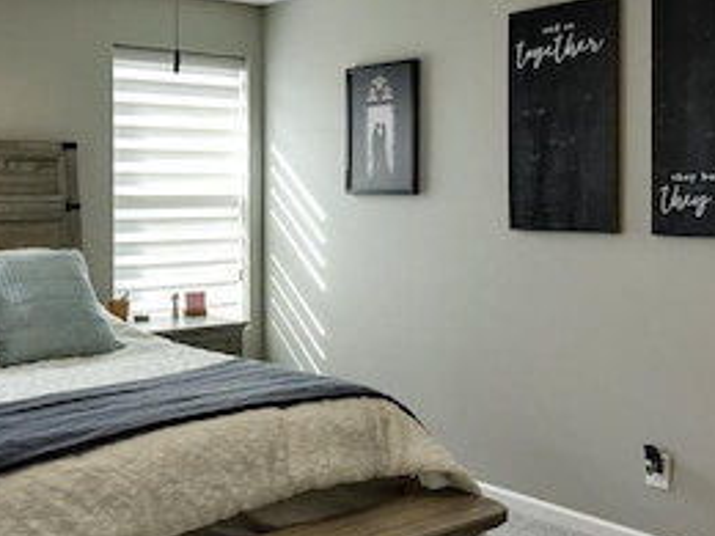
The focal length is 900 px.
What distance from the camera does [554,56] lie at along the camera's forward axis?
382cm

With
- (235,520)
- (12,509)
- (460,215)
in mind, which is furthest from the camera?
(460,215)

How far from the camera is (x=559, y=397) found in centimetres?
395

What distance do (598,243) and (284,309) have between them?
1858 millimetres

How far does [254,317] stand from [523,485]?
1737 millimetres

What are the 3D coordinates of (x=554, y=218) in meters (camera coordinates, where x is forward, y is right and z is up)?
(3.87, 0.75, 0.21)

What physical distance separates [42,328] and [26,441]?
120cm

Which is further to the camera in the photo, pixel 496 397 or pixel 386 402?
pixel 496 397

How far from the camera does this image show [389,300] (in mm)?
4515

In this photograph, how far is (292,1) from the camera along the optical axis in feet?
15.9

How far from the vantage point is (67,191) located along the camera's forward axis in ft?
13.6

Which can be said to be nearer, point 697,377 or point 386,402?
point 386,402

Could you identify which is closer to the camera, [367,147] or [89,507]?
[89,507]

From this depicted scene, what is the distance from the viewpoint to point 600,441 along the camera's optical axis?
3838mm

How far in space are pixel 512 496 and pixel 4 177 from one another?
2632mm

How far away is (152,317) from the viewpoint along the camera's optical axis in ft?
15.2

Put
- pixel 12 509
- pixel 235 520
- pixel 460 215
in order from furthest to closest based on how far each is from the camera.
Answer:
pixel 460 215 → pixel 235 520 → pixel 12 509

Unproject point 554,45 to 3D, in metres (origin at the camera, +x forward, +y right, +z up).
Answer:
(3.82, 0.75, 0.90)

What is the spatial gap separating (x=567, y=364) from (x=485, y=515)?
4.49ft

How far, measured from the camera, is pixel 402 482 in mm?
2750

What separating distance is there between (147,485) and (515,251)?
232 cm

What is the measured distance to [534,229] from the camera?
394 cm

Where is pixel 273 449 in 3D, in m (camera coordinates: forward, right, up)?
(2.37, -0.23, -0.47)
